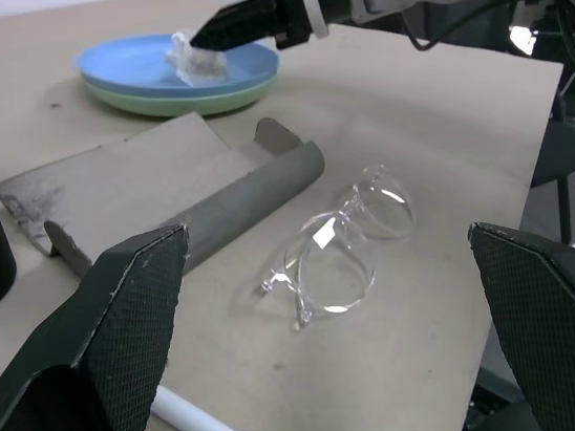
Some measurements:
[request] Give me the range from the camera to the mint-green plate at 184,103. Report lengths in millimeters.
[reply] Roughly 360 millimeters
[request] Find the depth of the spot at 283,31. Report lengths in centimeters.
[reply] Roughly 34.9 centimeters
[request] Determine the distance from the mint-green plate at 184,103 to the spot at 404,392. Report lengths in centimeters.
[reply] Roughly 28.9 centimeters
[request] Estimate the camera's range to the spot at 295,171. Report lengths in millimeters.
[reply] Roughly 276 millimeters
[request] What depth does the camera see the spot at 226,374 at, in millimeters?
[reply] Roughly 178 millimeters
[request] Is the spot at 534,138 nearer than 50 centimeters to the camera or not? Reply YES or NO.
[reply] YES
